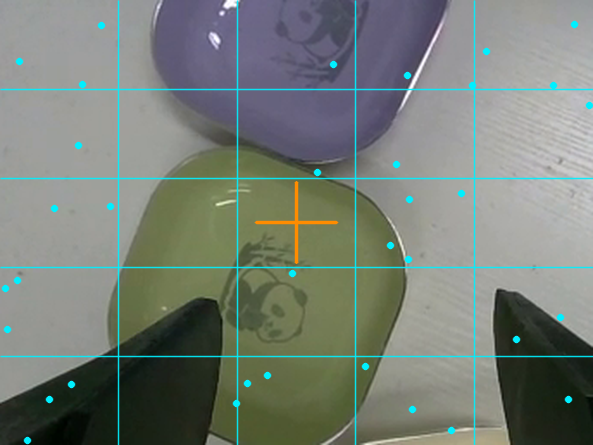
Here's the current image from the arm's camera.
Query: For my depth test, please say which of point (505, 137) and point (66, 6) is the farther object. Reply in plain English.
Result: It's point (66, 6).
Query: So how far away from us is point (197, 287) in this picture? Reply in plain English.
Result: Somewhere near 0.393 m.
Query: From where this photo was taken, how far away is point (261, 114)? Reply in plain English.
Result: Close to 0.388 m.
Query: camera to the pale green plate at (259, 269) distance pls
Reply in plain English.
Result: It's about 0.385 m away.
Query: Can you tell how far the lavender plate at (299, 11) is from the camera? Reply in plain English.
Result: Roughly 0.386 m from the viewpoint.
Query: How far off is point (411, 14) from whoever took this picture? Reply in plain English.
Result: 0.370 m from the camera.
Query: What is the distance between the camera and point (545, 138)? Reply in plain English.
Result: Roughly 0.353 m.
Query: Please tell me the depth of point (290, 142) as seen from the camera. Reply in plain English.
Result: Its depth is about 0.374 m.
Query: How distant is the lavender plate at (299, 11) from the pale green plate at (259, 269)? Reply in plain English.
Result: 0.147 m
